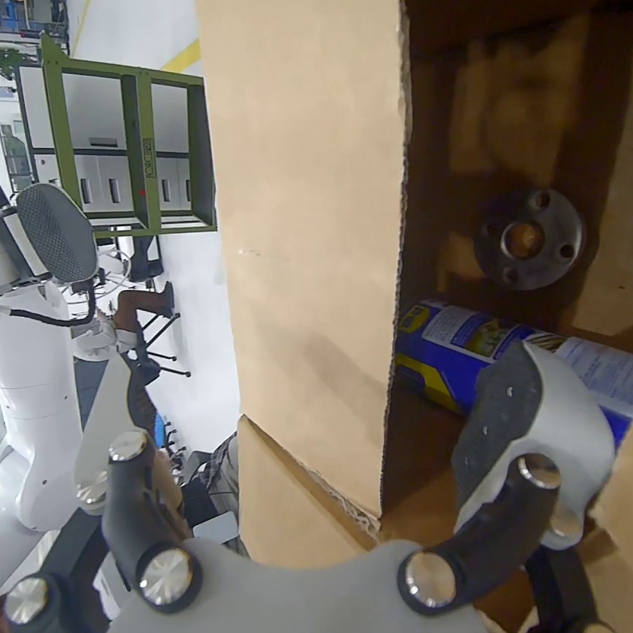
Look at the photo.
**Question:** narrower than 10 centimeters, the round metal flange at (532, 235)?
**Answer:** yes

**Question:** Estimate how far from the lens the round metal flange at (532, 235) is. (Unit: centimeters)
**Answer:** Maybe 18.2 centimeters.

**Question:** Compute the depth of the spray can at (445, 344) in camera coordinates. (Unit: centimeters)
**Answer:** About 19.6 centimeters.

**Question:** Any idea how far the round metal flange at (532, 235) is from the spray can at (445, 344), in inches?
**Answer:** Approximately 3.0 inches.

